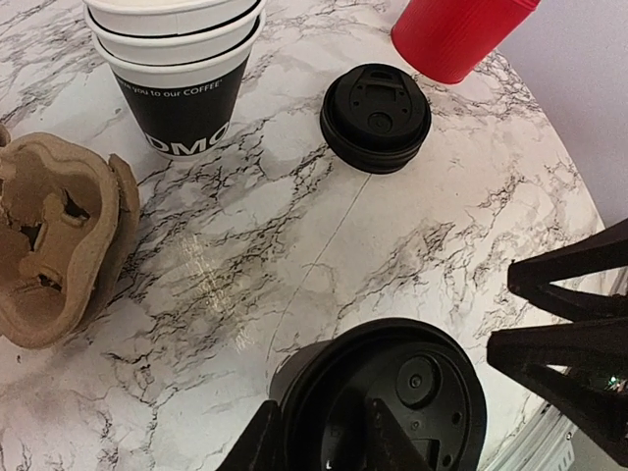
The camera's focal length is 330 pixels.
**Should the operator aim the camera further left or right to push the red cup out of the frame sooner? Return JSON.**
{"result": "left"}

**If arms enter from the left and right edges of the photo and the nearer arm always does the grasp, should the right arm take the red cup? Return JSON.**
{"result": "yes"}

